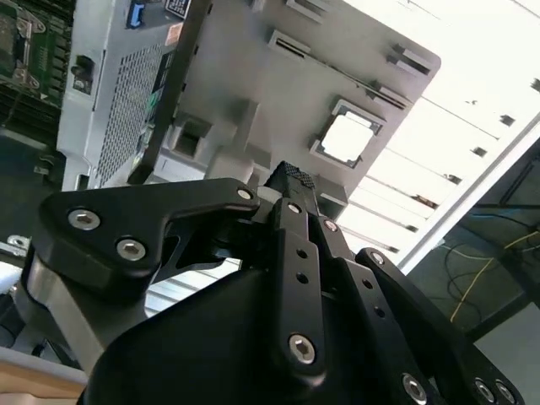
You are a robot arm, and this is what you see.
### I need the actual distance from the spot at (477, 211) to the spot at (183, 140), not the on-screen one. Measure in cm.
125.5

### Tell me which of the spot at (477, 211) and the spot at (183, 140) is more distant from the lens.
spot at (477, 211)

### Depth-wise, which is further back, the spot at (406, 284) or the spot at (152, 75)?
spot at (152, 75)

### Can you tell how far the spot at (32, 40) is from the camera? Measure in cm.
30.9

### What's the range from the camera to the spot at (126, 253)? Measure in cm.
7.1

